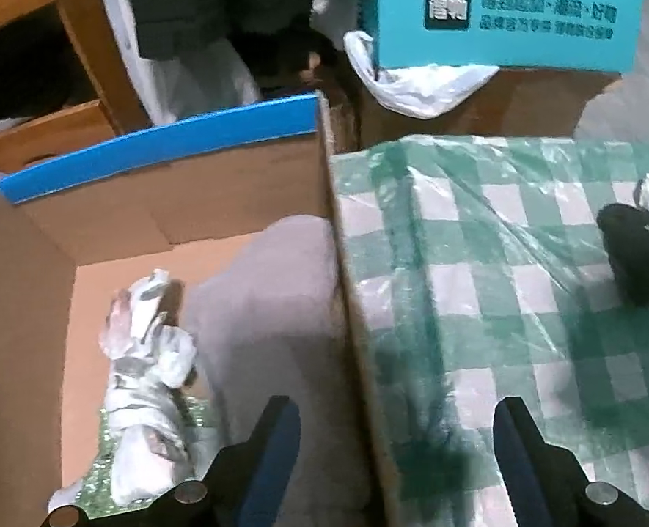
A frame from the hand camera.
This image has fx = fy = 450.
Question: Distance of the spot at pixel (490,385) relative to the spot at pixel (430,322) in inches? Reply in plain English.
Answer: Roughly 2.1 inches.

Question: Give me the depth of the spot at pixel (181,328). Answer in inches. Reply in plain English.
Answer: 11.4 inches.

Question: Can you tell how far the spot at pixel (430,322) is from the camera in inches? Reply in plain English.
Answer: Around 10.3 inches.

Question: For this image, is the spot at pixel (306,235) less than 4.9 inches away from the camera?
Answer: No.

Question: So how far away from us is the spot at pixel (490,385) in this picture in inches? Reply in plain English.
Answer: Estimated at 9.5 inches.

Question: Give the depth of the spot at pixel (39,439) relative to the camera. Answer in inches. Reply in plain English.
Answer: Depth: 9.4 inches.

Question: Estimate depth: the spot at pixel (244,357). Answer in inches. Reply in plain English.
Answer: I'd say 9.0 inches.

